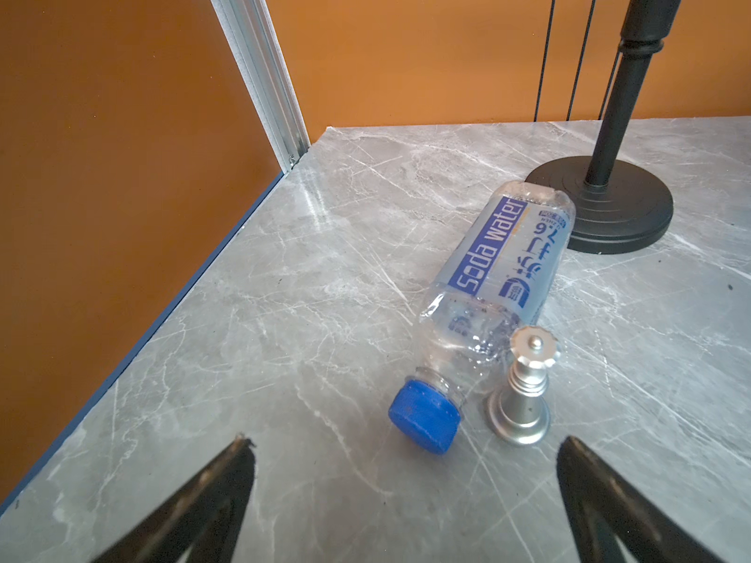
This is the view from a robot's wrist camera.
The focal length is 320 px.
**Question:** Tell the distance of the fingers tips to the blue label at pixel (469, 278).
(A) 95 mm
(B) 40 mm
(C) 62 mm
**Answer:** (A) 95 mm

